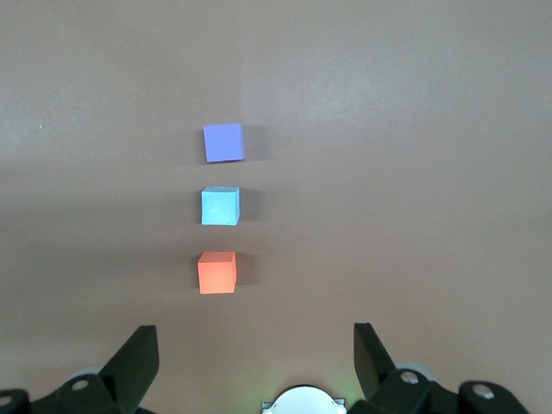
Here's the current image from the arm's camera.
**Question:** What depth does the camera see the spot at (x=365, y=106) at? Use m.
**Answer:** 0.596 metres

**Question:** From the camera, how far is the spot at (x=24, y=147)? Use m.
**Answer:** 0.606 metres

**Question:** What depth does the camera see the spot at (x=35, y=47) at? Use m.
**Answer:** 0.570 metres

